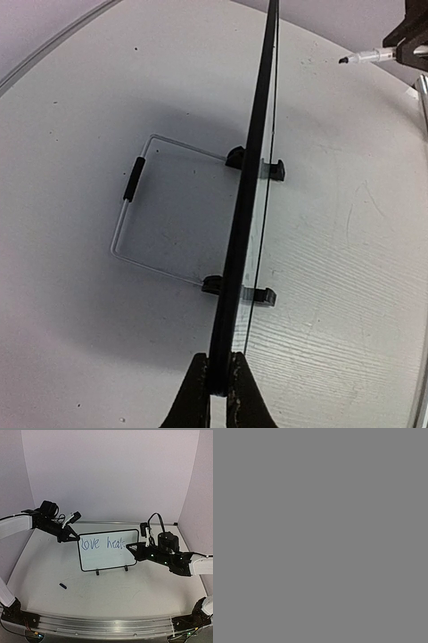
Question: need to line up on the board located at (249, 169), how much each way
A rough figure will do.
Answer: right 0 inches, then up 2 inches

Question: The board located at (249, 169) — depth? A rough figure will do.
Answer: 4 inches

